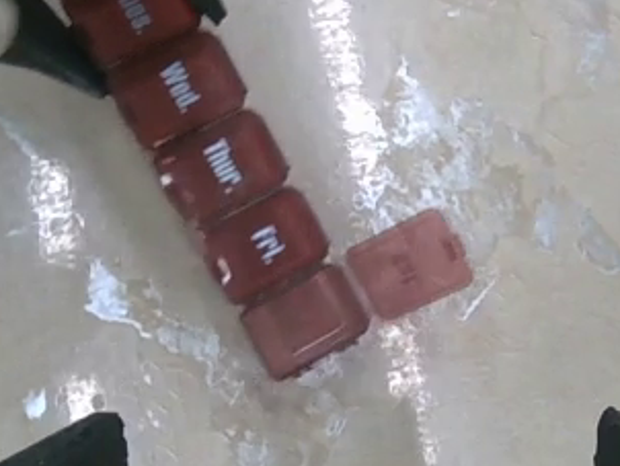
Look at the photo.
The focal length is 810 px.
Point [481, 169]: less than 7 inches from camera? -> no
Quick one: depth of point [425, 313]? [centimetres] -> Somewhere near 30.5 centimetres.
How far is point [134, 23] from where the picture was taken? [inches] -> The depth is 10.7 inches.
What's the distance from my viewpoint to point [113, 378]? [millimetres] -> Looks like 301 millimetres.
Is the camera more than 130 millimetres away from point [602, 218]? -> yes
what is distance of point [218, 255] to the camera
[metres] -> The camera is 0.266 metres from point [218, 255].
